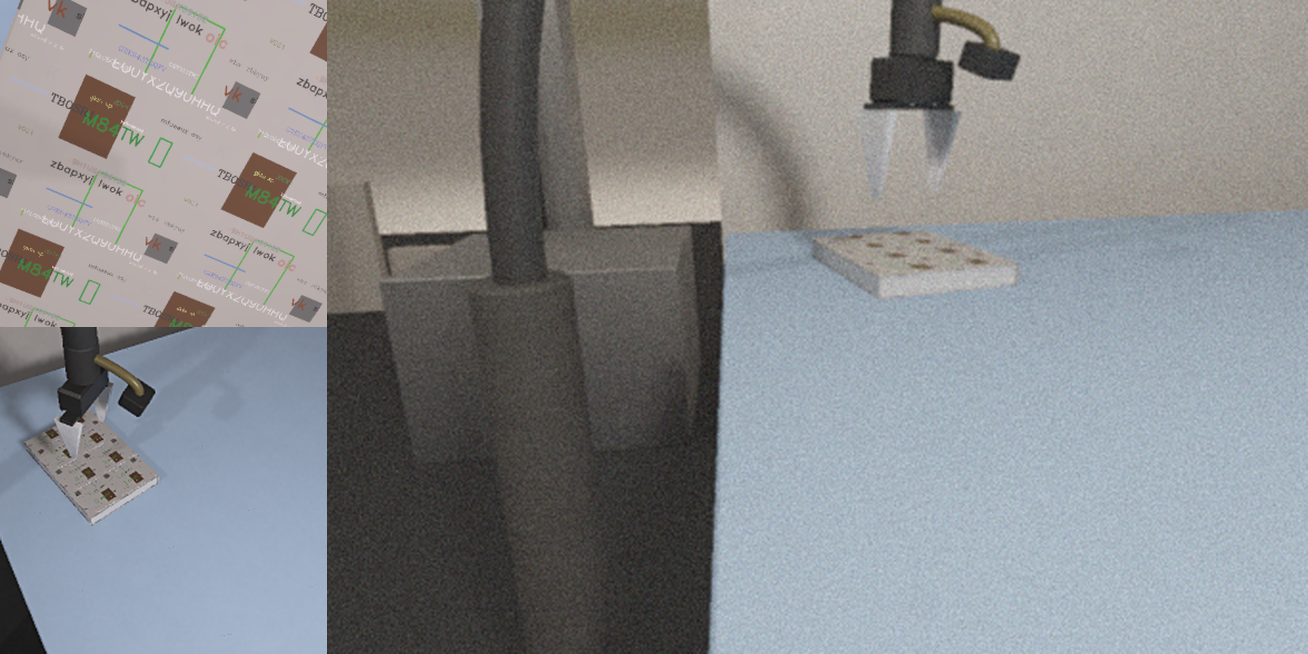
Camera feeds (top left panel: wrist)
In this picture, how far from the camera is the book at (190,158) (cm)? 17.7
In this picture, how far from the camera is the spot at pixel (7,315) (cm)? 19.8
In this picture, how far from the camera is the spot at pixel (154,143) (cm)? 17.5
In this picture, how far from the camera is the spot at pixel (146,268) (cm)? 19.1
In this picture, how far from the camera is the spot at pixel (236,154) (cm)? 17.6
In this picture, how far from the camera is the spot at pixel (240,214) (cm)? 18.4
